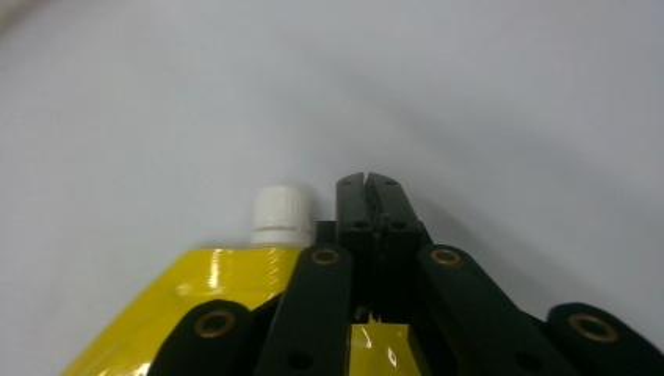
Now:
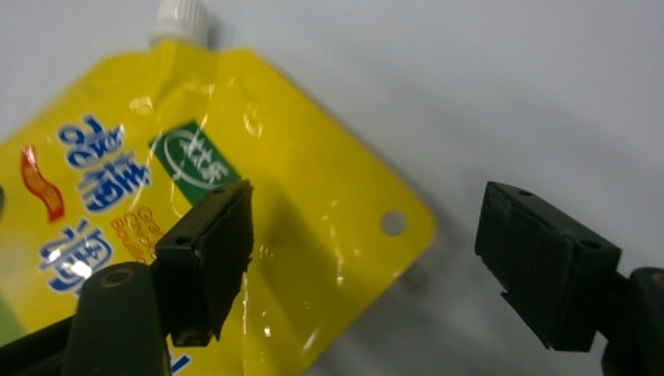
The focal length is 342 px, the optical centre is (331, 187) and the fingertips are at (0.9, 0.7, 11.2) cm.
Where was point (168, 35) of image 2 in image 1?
[267, 244]
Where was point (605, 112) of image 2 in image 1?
out of view
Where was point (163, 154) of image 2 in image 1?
out of view
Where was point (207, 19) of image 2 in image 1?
[307, 197]
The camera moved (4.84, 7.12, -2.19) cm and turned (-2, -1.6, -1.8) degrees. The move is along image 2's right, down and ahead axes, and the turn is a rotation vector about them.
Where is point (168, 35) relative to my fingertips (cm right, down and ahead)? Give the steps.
Same point in image 1: (267, 244)
Lens distortion: small
With the camera's turn undone = (267, 244) rotated by (2, 1.6, 1.8) degrees = (276, 230)
Parallax in y = 230 − 35 = 195 px
Pixels from centre = 230 − 187 = 43 px
Depth = (focal length × move down − pixels from centre × move ahead) / parallax = (342 × 7.12 − 43 × (-2.19)) / 195 = (2435.04 − (-94.17)) / 195 = 2529.21 / 195 = 13.0 cm
Right of the camera ≈ -6.3 cm
Down from the camera ≈ -5.9 cm
From the fingertips = (right, down, depth) − fingertips = (-6.3, -5.9, 13.0) − (0.9, 0.7, 11.2) = (-7.2, -6.6, 1.8) cm
Between the fingers? no
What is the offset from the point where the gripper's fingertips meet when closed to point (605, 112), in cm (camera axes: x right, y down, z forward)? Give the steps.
Same point in image 1: out of view, so can't triangulate
Depth ≈ 12.4 cm
Right of the camera ≈ 10.1 cm
Down from the camera ≈ -2.8 cm
From the fingertips = (right, down, depth) − fingertips = (10.1, -2.8, 12.4) − (0.9, 0.7, 11.2) = (9.2, -3.5, 1.2) cm
Between the fingers? no
